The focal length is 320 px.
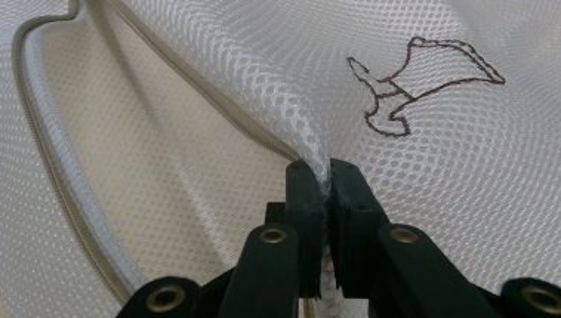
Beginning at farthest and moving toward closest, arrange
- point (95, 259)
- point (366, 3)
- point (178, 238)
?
point (366, 3)
point (178, 238)
point (95, 259)

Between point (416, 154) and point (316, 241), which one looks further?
point (416, 154)

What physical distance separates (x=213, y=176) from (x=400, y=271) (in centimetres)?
12.8

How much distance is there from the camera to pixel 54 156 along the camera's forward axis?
170mm

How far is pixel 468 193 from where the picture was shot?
0.166m

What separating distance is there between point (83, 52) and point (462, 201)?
0.237 m

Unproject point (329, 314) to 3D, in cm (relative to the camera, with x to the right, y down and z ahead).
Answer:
(1.5, 4.9, 9.9)

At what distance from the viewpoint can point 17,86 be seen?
18.2 centimetres

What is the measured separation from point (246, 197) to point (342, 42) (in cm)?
12.8

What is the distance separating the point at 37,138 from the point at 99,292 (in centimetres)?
9.3

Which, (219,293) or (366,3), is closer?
(219,293)

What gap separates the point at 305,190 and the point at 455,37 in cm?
20.1

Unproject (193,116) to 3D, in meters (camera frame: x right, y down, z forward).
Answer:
(-0.050, -0.025, 0.187)

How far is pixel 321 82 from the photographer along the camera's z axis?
192 millimetres

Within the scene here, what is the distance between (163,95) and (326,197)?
135 mm

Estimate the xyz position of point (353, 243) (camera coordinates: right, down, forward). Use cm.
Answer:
(1.8, 2.1, 7.8)

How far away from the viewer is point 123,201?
169 millimetres

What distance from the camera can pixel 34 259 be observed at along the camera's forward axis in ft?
0.457

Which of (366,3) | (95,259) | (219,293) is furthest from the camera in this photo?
(366,3)

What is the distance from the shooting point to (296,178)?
0.324 feet

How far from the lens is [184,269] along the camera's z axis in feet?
0.502

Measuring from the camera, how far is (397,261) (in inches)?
2.48
